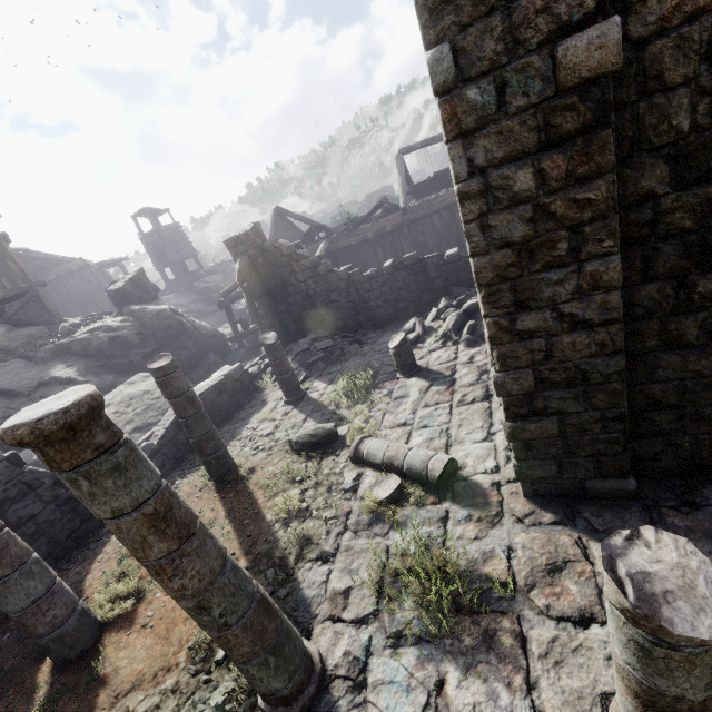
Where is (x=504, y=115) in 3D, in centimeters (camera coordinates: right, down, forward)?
(127, -206, 305)

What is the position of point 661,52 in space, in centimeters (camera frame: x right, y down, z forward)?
(248, -246, 289)

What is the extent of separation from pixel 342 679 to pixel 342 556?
5.04 feet

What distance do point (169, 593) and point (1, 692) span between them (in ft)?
14.3

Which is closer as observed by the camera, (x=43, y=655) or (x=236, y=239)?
(x=43, y=655)

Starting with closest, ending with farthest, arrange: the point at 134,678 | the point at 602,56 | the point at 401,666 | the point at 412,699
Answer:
the point at 602,56
the point at 412,699
the point at 401,666
the point at 134,678

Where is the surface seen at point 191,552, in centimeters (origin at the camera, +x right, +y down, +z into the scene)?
(-139, 166, 301)

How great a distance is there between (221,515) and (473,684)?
521 centimetres

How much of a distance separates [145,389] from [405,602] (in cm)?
1238

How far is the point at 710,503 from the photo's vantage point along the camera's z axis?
423 cm

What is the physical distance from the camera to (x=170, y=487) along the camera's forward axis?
303 centimetres

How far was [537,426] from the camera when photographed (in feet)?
14.6

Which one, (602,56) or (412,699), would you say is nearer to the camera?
(602,56)

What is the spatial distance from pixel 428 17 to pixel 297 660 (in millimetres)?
6129

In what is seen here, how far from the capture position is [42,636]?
15.5 feet

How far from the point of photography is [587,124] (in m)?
2.94

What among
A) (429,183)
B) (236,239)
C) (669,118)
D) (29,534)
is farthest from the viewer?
(429,183)

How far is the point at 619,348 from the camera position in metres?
3.74

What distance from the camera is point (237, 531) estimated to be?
6492 mm

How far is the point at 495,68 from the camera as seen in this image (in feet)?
9.57

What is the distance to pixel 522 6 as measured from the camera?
8.88ft

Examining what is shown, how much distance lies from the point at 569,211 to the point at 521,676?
441cm

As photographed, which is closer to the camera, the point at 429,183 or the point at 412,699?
the point at 412,699
